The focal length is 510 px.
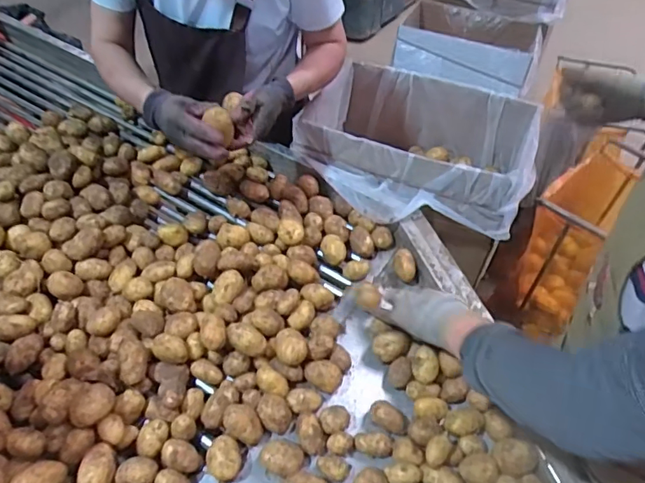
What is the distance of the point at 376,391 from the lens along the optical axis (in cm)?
73.5

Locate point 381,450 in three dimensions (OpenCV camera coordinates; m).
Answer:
(0.077, 0.271, 0.659)

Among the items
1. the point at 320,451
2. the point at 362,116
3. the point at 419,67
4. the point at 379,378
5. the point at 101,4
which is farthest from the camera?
the point at 419,67

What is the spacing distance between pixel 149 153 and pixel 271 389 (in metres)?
0.552

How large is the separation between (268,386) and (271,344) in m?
0.060

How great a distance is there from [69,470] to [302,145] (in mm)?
651

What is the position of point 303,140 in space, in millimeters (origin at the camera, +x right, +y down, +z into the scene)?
(-37, -194, 972)

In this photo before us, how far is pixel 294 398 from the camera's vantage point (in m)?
0.685

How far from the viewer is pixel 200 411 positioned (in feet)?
2.187

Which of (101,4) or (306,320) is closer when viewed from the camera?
(306,320)

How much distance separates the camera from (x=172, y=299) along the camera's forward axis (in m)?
0.740

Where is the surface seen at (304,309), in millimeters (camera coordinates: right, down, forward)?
(-28, 103, 772)

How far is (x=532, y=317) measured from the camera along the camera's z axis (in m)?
1.302

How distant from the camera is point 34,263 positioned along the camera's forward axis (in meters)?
0.783

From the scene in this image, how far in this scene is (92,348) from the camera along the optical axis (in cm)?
71.1

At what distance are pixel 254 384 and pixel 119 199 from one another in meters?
0.417

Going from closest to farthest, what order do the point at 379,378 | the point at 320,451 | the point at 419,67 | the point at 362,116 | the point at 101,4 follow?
the point at 320,451 → the point at 379,378 → the point at 101,4 → the point at 362,116 → the point at 419,67

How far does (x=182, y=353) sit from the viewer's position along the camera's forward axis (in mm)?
690

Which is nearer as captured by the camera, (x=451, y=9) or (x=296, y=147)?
(x=296, y=147)

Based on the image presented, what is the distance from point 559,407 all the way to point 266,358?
38.9 centimetres

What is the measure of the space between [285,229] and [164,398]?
32.8 centimetres

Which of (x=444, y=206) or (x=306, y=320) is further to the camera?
(x=444, y=206)

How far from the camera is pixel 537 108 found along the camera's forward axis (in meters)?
1.019
